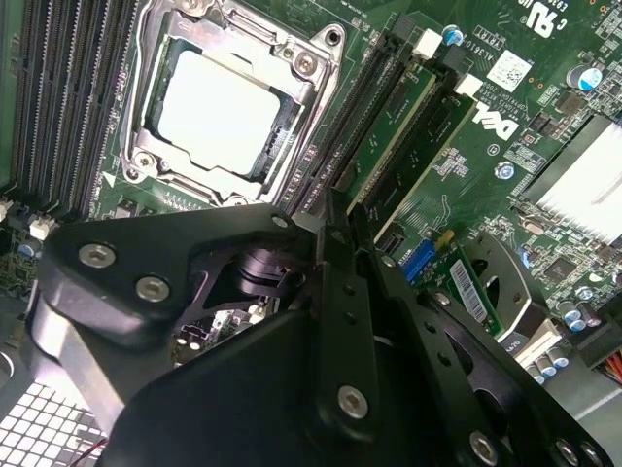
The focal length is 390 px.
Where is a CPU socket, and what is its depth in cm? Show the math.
Pixel: (234, 91)
Endpoints: (135, 83), (317, 124)
Size in the image = √((317 - 135)² + (124 - 83)²) = 187 px
True size ≈ 7.7 cm
Depth = focal length · true size / size in the image = 390 · 7.7 / 187 = 16.1 cm
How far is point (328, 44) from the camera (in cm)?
14.7
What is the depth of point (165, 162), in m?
0.173
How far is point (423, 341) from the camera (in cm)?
8.9
